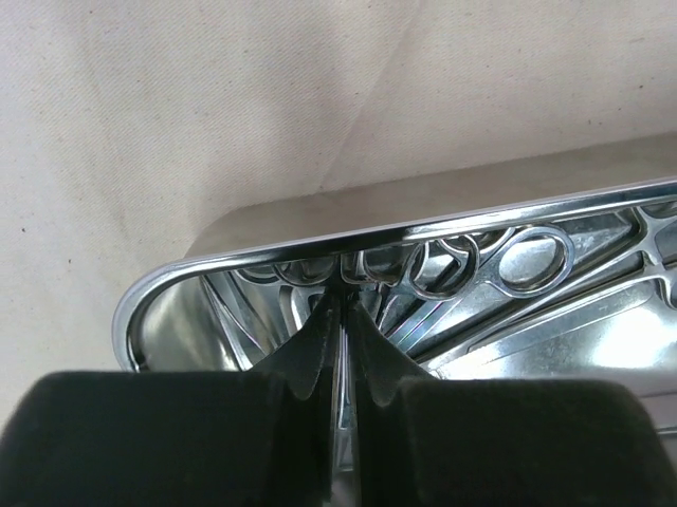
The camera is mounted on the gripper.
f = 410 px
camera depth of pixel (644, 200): 8.8 centimetres
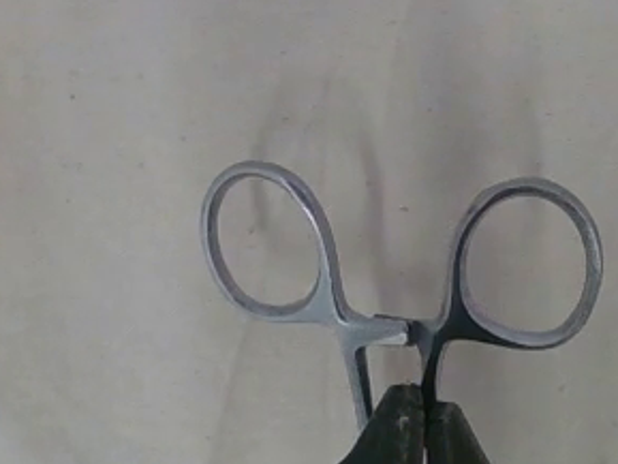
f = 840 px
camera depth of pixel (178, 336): 17.6 centimetres
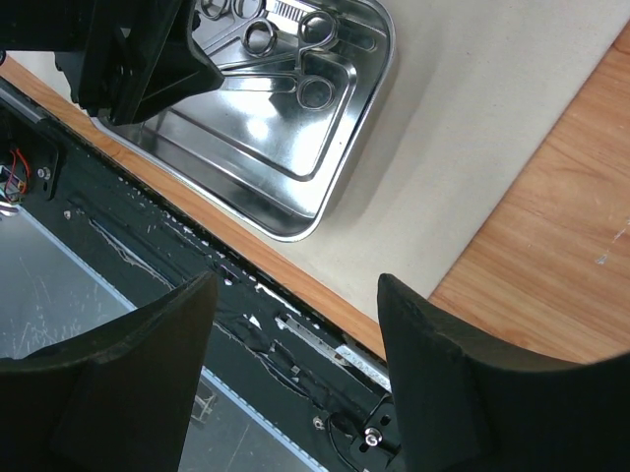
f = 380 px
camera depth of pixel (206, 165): 33.3 centimetres
